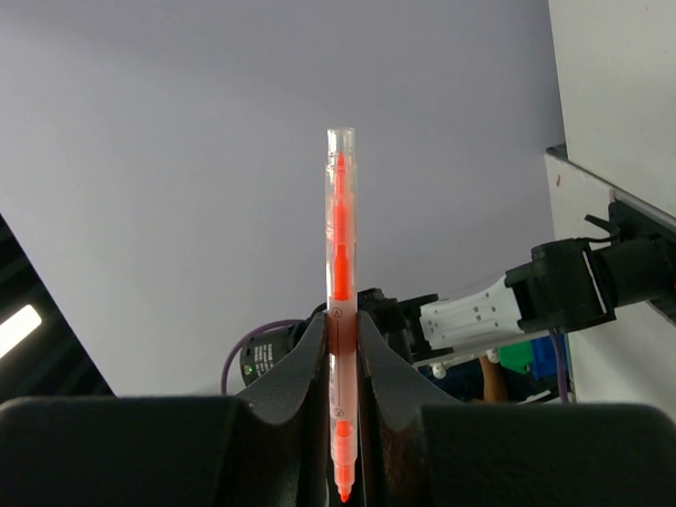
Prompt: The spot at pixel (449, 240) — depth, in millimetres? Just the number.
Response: 736

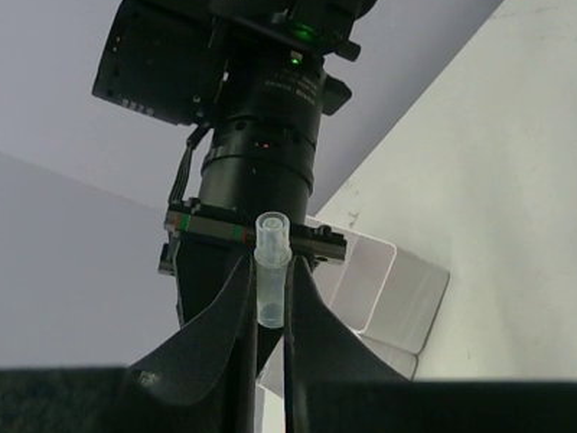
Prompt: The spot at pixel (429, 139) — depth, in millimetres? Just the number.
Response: 714

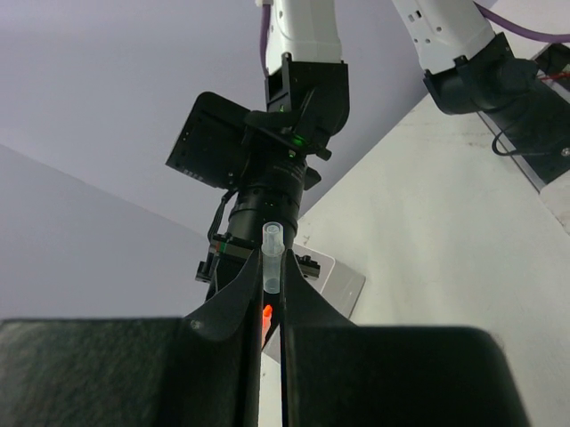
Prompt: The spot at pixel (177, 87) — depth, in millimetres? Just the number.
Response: 736

